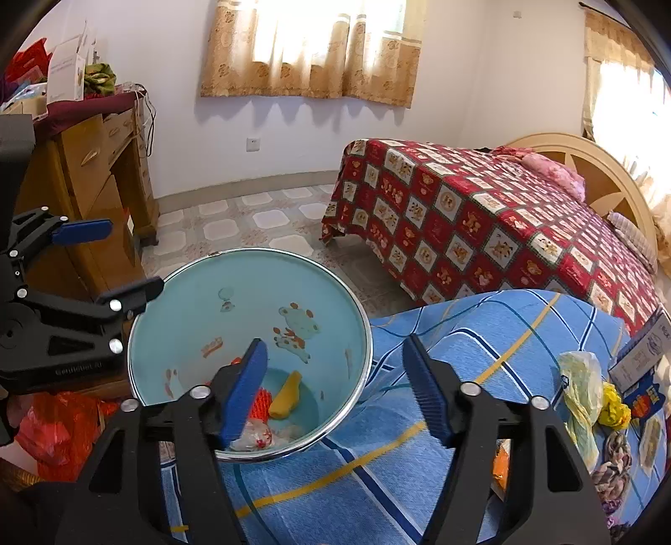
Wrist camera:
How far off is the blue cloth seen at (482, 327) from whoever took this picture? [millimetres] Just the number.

222

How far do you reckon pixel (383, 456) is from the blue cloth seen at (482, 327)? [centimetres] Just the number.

16.1

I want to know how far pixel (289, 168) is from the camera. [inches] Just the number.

67.8

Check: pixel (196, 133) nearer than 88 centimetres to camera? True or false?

False

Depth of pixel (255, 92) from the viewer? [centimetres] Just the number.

118.4

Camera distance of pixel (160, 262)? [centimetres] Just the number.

107.9

